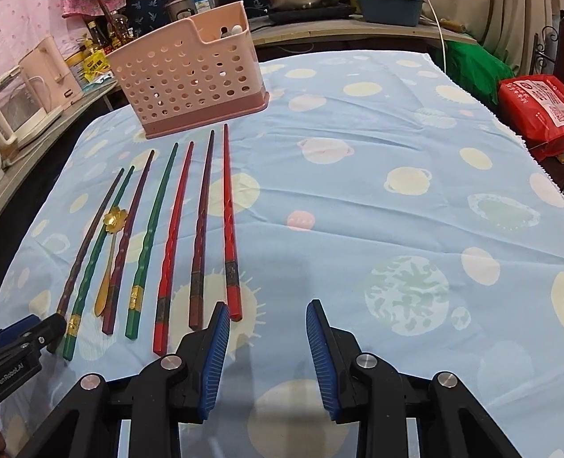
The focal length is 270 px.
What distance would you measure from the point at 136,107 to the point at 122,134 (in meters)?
0.11

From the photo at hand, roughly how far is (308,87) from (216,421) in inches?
15.35

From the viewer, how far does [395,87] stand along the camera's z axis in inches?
12.54

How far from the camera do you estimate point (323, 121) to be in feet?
0.92

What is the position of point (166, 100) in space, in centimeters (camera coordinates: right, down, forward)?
(-14.8, -17.1, 31.0)

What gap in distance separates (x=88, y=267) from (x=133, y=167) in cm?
15.0

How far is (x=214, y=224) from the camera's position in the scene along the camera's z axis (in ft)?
0.69

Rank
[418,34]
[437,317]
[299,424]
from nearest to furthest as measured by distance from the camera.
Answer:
[299,424]
[437,317]
[418,34]

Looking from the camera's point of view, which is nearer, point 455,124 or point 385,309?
point 385,309

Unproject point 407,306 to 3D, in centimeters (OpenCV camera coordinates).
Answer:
(7.1, 4.3, 14.0)

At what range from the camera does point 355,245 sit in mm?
173

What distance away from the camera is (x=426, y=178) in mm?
201

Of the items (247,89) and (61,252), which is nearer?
(61,252)

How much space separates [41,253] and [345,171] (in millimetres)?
357

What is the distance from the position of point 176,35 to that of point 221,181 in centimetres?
19.1

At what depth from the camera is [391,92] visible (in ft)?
1.01

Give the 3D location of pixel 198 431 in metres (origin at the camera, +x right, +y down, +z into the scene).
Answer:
(-0.044, 0.108, 0.113)

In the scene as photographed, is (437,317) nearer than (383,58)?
Yes

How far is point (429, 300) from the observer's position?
0.14 meters

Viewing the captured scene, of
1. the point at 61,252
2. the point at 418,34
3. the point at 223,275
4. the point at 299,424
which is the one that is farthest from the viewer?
the point at 418,34

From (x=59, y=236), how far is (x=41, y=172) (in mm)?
491

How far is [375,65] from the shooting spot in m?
0.39

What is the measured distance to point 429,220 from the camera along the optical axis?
0.571 feet
